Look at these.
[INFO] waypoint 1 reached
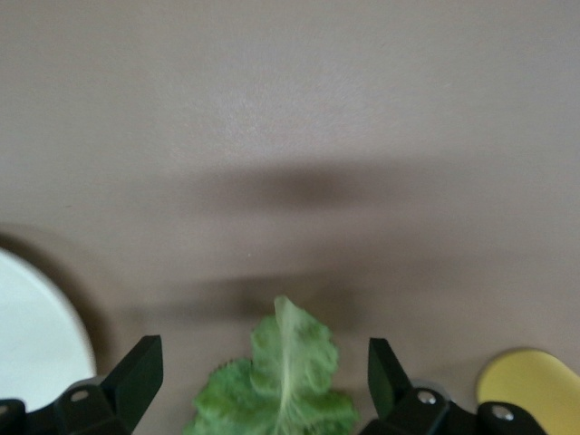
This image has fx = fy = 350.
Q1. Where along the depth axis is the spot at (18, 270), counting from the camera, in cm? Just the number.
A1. 22.8

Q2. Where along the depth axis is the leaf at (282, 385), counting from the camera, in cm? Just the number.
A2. 23.8

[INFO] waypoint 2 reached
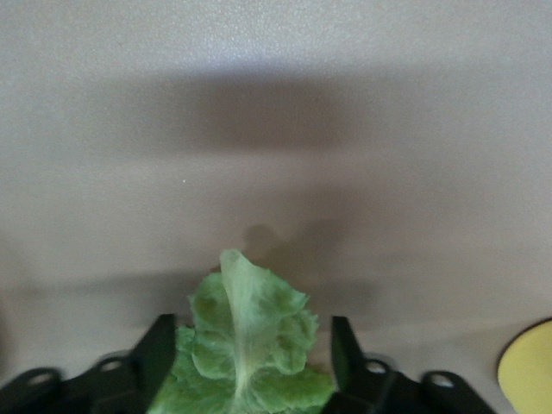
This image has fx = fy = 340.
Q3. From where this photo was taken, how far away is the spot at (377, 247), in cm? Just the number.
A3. 15.6

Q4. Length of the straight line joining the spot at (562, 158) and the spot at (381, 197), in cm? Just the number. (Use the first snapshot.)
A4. 11.5

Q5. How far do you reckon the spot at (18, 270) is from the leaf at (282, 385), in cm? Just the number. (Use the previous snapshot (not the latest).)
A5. 19.1

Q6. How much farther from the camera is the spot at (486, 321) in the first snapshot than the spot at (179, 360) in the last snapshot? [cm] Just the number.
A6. 6.5

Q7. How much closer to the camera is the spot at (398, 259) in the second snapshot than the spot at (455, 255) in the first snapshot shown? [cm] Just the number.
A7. 7.5

